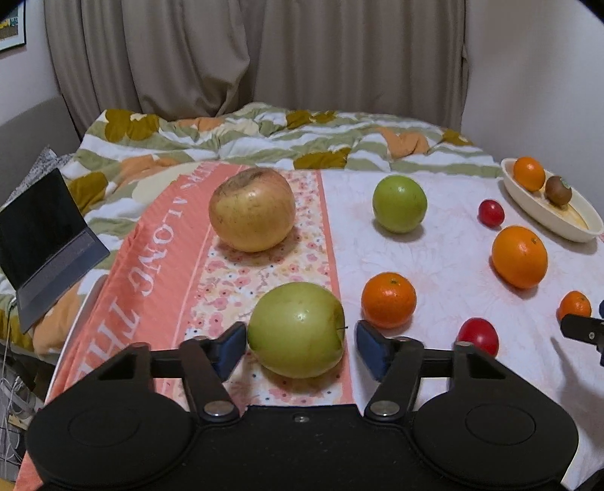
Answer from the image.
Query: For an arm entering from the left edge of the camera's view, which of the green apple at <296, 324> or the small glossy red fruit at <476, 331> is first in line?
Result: The green apple
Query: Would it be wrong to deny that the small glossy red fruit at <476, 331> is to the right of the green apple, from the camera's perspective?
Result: Yes
